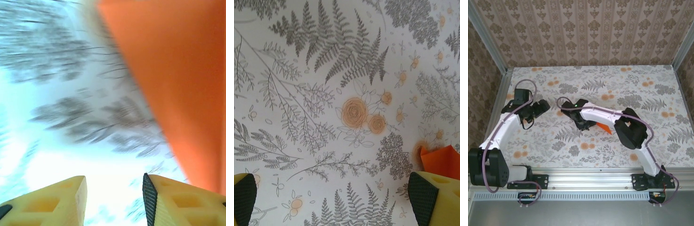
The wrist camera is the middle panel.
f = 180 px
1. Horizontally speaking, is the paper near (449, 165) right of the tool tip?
Yes
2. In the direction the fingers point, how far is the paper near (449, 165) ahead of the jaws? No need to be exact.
Approximately 7 inches
